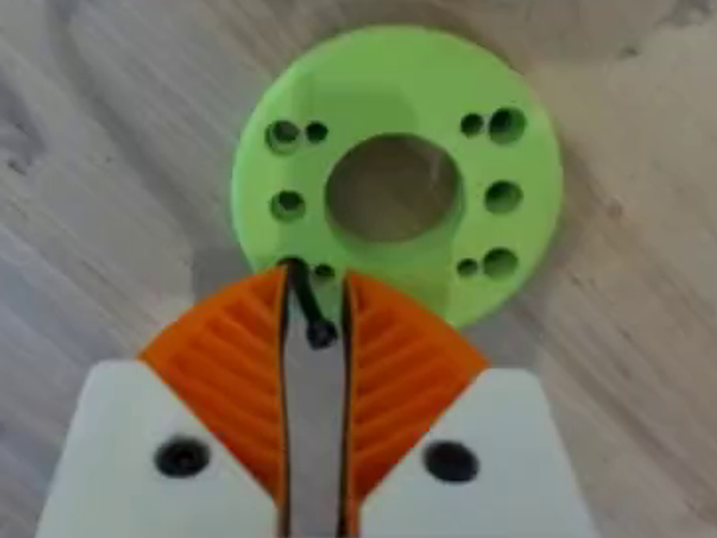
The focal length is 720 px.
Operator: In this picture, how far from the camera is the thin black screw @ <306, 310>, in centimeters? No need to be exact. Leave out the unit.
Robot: 21
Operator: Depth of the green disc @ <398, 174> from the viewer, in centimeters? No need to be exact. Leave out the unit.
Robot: 21
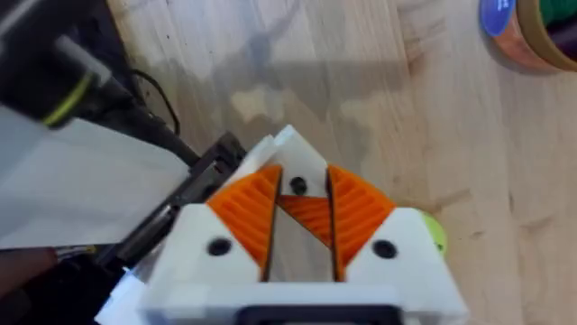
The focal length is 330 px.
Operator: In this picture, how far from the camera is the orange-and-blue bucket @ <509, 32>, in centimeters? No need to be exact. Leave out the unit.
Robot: 29
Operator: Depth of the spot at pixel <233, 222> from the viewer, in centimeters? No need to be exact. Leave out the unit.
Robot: 13
